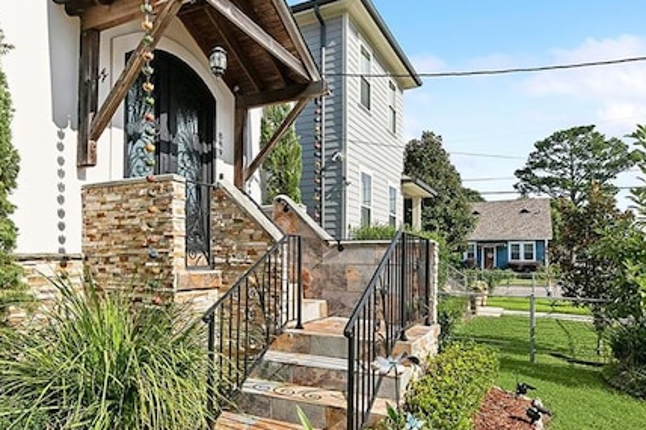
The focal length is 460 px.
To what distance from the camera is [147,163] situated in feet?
20.3

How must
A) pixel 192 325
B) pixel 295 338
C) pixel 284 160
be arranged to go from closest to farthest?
pixel 192 325, pixel 295 338, pixel 284 160

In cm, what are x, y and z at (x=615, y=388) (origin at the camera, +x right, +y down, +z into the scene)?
(395, 237, 640)

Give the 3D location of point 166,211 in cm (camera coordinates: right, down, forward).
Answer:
(-161, -2, 469)

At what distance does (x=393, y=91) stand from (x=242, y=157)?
8688 mm

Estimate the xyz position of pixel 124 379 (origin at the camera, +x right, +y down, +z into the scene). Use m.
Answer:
(-1.46, 1.21, 3.23)

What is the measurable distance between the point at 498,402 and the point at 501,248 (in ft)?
109

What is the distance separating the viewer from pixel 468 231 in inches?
1013

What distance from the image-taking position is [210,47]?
7489 mm

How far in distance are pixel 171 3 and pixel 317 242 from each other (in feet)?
10.5

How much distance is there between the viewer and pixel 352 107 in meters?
12.1

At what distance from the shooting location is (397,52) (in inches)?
556

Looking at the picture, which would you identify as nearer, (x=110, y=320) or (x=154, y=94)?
(x=110, y=320)

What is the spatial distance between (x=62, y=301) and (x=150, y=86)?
2.39 m

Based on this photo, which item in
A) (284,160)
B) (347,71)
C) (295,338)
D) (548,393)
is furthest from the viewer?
(347,71)

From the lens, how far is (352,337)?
309 cm

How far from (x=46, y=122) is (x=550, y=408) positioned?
21.6 ft

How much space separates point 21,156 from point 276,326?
3.31 metres

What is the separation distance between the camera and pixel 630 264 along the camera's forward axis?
6.83 meters

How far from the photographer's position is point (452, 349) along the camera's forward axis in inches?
212

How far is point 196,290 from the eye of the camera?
486cm

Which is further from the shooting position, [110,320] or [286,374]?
[286,374]
